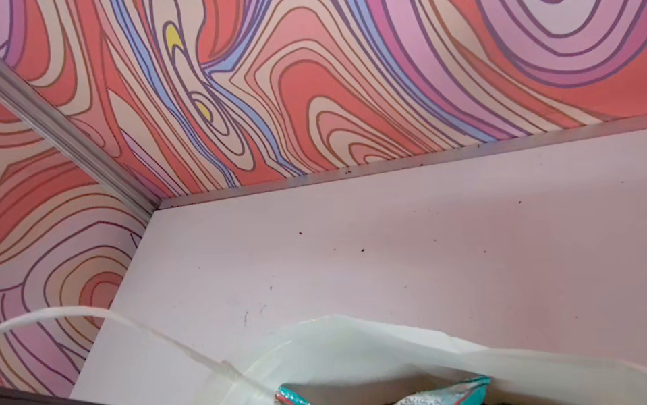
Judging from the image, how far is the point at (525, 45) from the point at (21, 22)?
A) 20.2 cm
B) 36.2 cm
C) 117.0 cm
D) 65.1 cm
D)
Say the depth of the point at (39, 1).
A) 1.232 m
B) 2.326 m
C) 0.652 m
C)
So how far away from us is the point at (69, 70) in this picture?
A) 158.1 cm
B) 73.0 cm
B)
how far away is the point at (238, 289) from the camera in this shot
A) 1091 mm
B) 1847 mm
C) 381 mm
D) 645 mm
D)
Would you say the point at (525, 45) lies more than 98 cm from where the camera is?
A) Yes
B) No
B)
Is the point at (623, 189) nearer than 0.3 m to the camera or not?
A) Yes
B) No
B)
